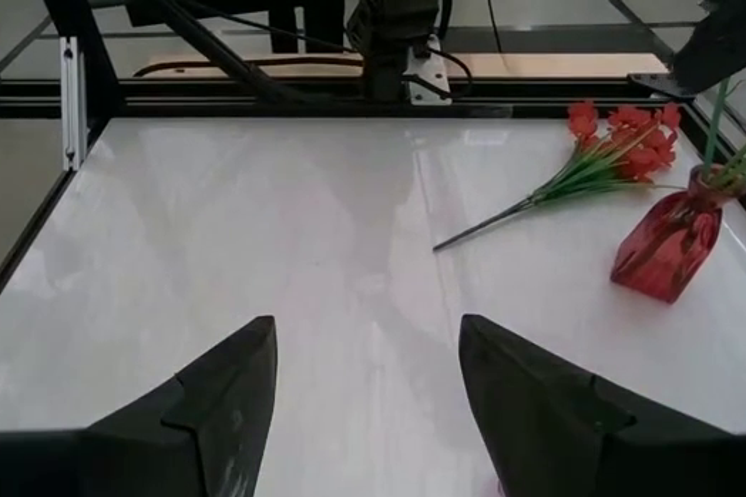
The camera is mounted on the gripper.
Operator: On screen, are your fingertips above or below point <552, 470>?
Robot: The fingertips appear above point <552, 470> in the image.
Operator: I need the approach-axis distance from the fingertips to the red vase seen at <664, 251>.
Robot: For the fingertips to be even with the red vase seen at <664, 251>, the arm must advance 250 millimetres.
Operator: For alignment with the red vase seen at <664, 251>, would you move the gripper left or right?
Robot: Relative to the gripper, the red vase seen at <664, 251> is on the right.
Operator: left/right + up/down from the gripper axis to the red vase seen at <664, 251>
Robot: To center the red vase seen at <664, 251> on the tool axis, the gripper moves 261 millimetres to the right and 67 millimetres down.
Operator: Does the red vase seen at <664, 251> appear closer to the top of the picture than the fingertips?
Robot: Yes.
